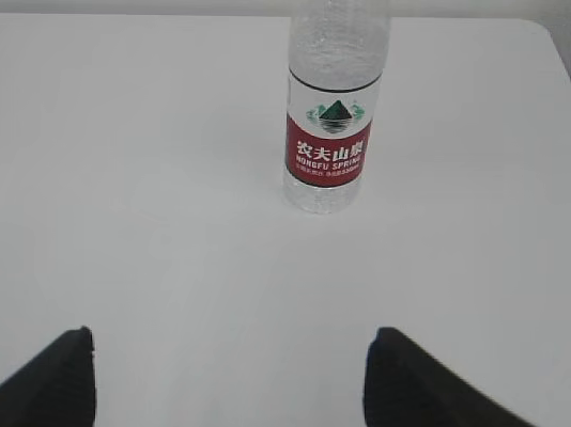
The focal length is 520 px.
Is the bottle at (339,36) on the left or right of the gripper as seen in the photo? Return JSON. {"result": "right"}
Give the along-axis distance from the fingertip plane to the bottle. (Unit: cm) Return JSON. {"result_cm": 24.0}
